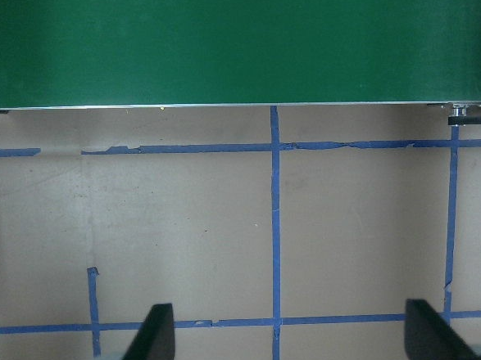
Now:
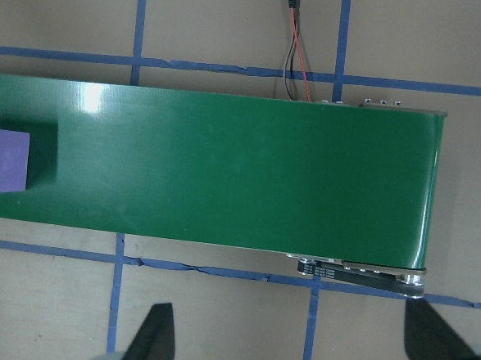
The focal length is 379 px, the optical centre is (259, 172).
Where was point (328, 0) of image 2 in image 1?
out of view
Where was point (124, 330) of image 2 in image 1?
[287, 212]
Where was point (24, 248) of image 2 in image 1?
[182, 149]
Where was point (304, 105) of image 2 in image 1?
out of view
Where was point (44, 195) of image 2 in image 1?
[232, 76]
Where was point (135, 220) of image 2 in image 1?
[321, 88]
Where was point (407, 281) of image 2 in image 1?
out of view
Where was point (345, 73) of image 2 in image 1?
out of view
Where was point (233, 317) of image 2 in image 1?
[385, 184]
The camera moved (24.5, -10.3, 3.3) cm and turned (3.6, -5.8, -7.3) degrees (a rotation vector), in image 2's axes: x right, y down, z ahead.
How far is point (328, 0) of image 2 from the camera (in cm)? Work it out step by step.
Same point in image 1: out of view, so can't triangulate
Estimated depth ≈ 42.9 cm
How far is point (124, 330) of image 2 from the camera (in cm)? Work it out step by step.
Same point in image 1: (287, 212)
Lens distortion: small
Without the rotation = (287, 212) rotated by (-3.6, 5.8, 7.3) degrees = (319, 243)
Disparity in x = 319 - 124 = 195 px
Pixels from centre = 319 - 259 = 60 px
Depth = (focal length * move right - pixels from centre * move ahead) / disparity = (379 * 24.5 - 60 * 3.3) / 195 = (9285.5 - 198) / 195 = 9087.5 / 195 = 46.6 cm
